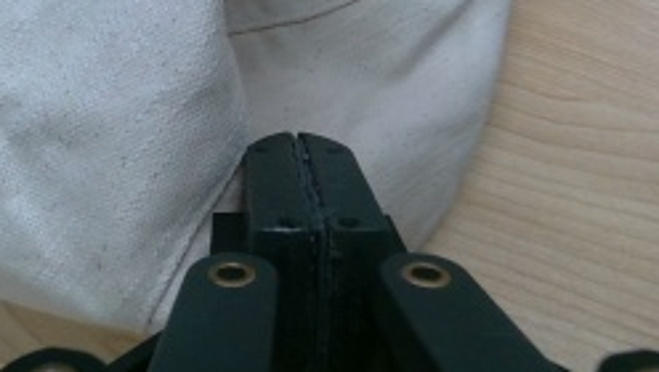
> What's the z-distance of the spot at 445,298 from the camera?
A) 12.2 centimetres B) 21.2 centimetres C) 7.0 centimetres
C
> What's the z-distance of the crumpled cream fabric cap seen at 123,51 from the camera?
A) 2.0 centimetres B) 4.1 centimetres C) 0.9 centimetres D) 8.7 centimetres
D
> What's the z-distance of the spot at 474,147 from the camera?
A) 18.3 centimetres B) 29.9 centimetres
A
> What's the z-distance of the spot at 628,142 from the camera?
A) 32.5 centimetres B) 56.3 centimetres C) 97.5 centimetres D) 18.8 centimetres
D
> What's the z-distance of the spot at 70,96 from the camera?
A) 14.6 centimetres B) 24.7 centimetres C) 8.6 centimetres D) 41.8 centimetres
C
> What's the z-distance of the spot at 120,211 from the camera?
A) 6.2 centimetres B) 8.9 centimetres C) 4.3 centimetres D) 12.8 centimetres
B
